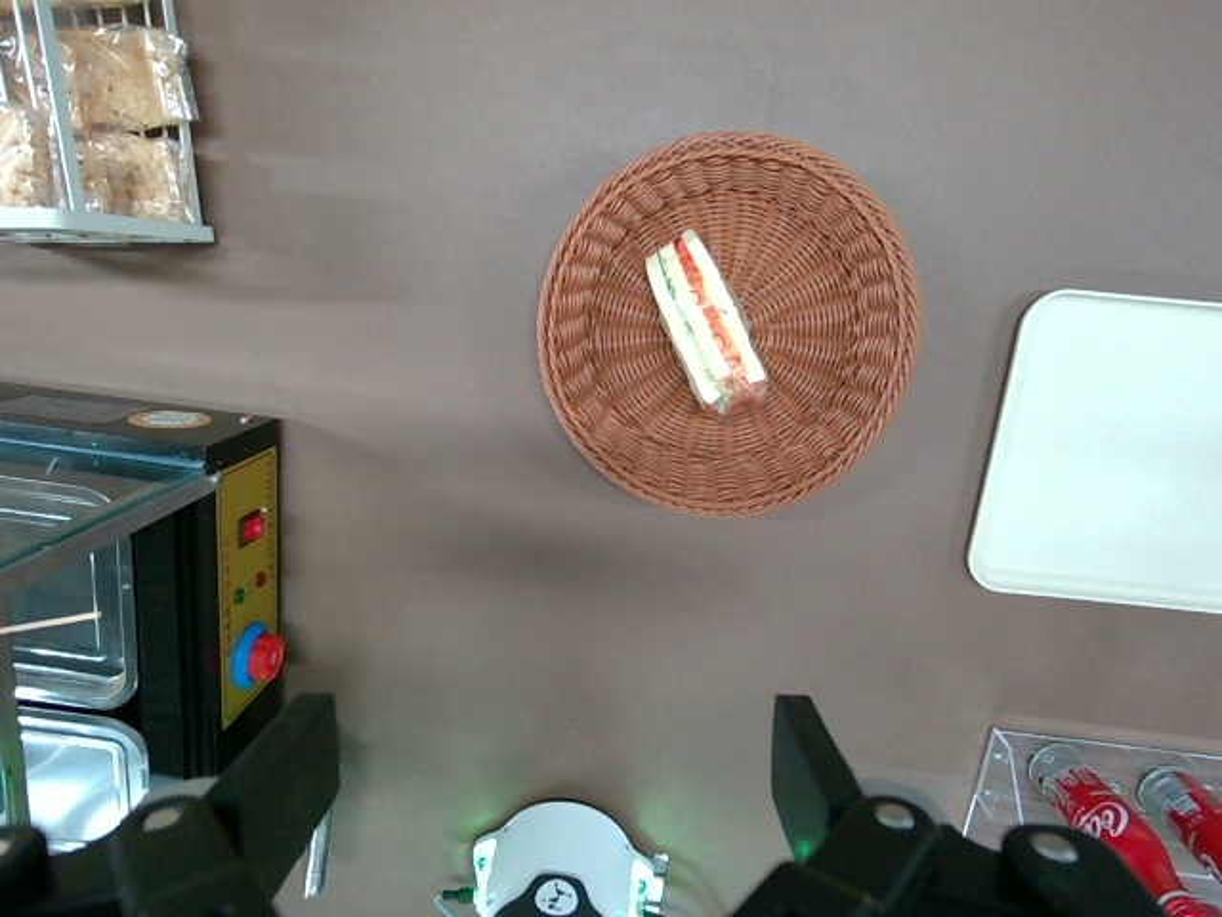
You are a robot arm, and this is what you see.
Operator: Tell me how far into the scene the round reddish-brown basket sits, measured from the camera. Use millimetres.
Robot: 626 millimeters
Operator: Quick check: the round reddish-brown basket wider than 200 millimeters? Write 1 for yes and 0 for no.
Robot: 1
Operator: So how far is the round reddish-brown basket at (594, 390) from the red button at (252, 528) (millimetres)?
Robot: 315 millimeters
